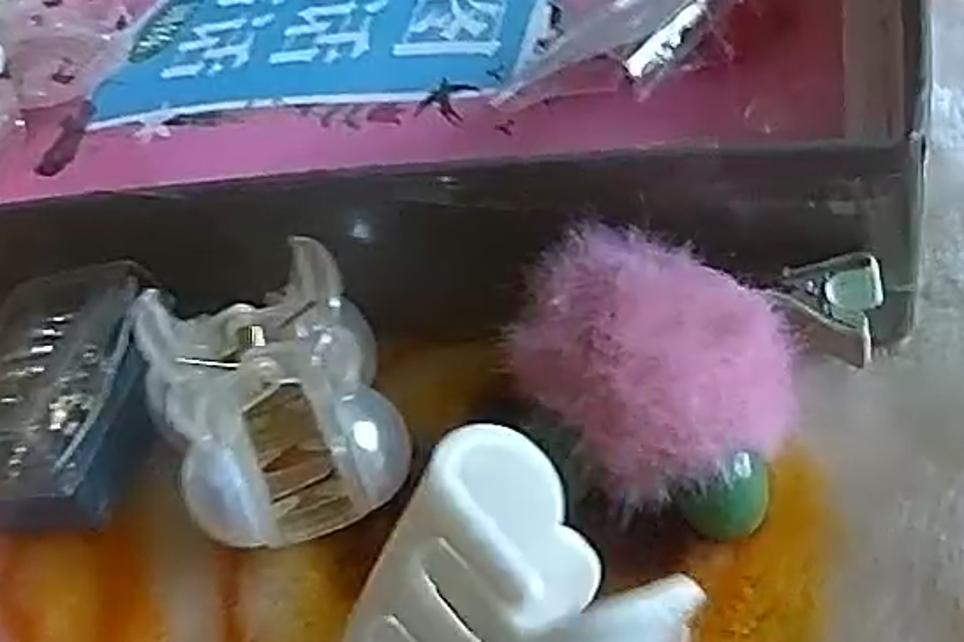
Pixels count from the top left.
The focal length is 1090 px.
Query: If the pink pompom is the target, which direction of camera turn would worsen the aim, left or right? Answer in JSON.
Result: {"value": "left"}
Query: Suppose the robot spins its wrist half a turn around the camera's viewing axis. Would the blue card at (413, 9) then appear right or left of the pink pompom? Answer in JSON.
Result: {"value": "right"}
Query: Raising the minimum range of a depth filter until one of the pink pompom or the blue card at (413, 9) is dropped, which goes first? Answer in JSON.
Result: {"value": "the pink pompom"}
